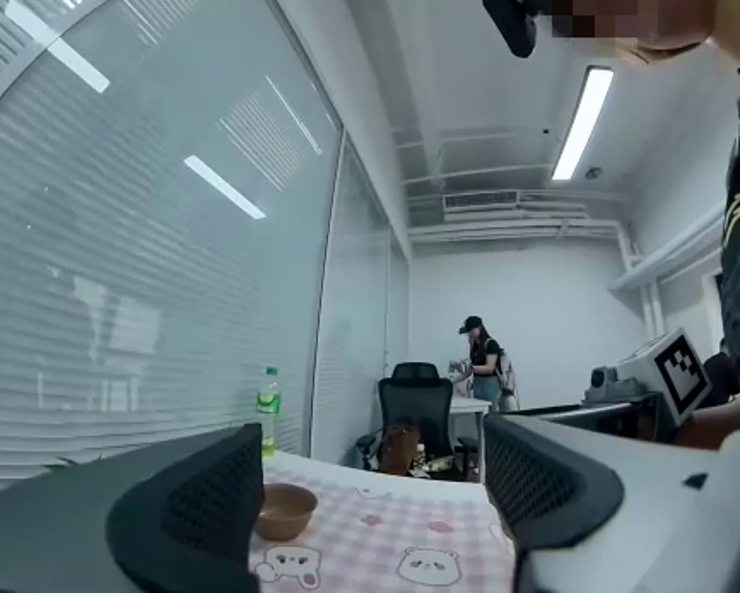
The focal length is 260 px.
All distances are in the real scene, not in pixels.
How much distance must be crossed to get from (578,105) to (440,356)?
286.8 centimetres

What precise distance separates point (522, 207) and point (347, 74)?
8.404 feet

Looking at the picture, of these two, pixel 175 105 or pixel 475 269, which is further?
pixel 475 269

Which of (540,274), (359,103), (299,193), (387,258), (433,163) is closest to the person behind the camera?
(299,193)

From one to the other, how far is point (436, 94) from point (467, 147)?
0.770 meters

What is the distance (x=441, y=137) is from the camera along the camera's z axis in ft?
8.157

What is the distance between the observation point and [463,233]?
3.111 meters

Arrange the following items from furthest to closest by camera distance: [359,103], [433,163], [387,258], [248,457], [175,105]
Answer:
[433,163] > [387,258] > [359,103] > [175,105] > [248,457]

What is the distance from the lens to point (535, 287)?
3099mm

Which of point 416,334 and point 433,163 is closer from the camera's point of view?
point 433,163

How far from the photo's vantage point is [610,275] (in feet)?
9.412

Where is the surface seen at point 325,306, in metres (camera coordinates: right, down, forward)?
(-0.196, 0.046, 1.125)

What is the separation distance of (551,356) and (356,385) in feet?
8.877

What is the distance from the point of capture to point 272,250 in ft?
2.655

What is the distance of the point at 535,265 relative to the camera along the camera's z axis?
125.64 inches

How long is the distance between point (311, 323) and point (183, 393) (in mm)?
586

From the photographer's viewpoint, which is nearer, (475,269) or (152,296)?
(152,296)

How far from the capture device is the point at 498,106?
2.006 m

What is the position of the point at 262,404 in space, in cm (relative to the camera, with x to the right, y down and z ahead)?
(-28.8, 29.0, 63.6)

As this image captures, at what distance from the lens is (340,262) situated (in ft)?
4.290

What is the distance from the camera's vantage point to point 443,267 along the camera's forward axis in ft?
11.386

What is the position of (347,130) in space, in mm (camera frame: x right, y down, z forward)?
(-134, -993, 1379)

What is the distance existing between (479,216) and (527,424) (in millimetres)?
3266
